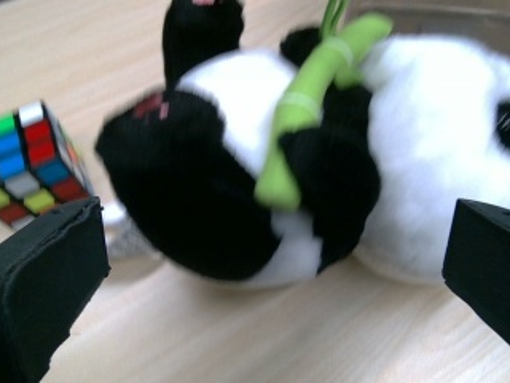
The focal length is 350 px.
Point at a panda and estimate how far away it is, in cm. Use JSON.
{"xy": [180, 146], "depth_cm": 11.5}
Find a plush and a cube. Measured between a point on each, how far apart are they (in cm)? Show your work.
Plush: pixel (431, 134), depth ≈ 13.9 cm
Cube: pixel (24, 171), depth ≈ 20.1 cm
Offset across the image ≈ 20.4 cm
Depth offset = 20.1 − 13.9 = 6.2 cm
Distance = √(offset across the image² + depth offset²) = √(20.4² + 6.2²) = 21.3 cm
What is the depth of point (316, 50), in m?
0.160
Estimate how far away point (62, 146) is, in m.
0.225
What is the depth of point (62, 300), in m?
0.070
